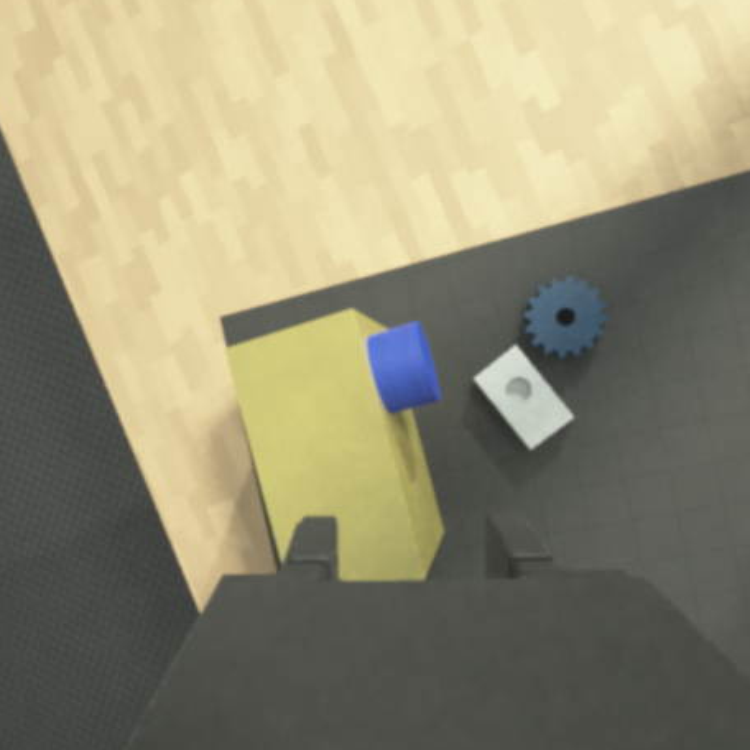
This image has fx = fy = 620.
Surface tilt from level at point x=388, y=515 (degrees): 0°
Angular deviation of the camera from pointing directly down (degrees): 12°
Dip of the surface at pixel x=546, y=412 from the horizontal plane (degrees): 0°
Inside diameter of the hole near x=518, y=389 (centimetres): 1.8 centimeters
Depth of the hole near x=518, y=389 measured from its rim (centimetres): 0.6 centimeters
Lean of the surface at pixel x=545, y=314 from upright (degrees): 90°
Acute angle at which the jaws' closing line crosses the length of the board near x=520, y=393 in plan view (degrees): 52°
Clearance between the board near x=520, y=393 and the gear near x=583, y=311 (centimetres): 1.0 centimeters
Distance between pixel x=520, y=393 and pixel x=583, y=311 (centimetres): 6.8 centimeters
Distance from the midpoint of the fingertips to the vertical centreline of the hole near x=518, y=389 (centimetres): 5.6 centimeters
